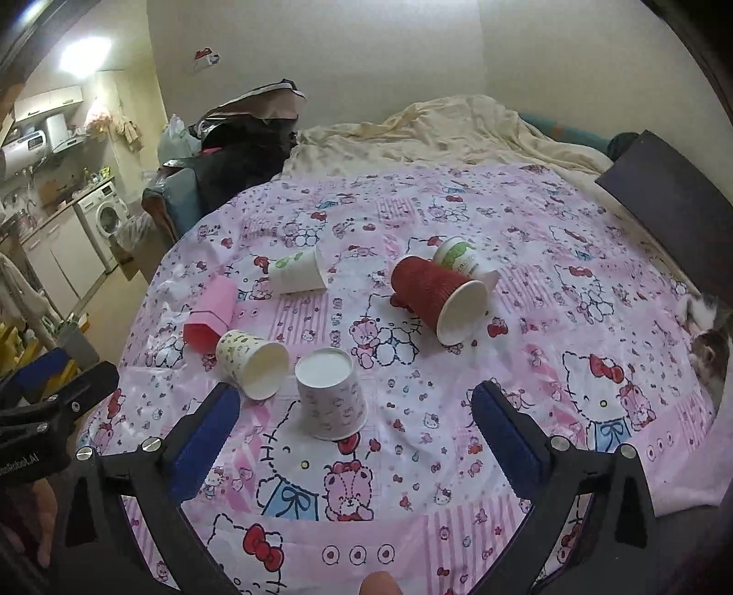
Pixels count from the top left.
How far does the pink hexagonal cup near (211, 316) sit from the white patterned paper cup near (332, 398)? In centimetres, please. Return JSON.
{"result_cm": 22.1}
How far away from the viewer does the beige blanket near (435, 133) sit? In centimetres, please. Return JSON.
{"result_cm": 117.3}
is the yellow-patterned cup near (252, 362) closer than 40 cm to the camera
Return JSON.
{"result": true}
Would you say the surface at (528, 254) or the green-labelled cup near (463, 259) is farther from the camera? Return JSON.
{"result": "surface at (528, 254)"}
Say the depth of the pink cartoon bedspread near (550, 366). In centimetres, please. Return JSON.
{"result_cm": 26.5}
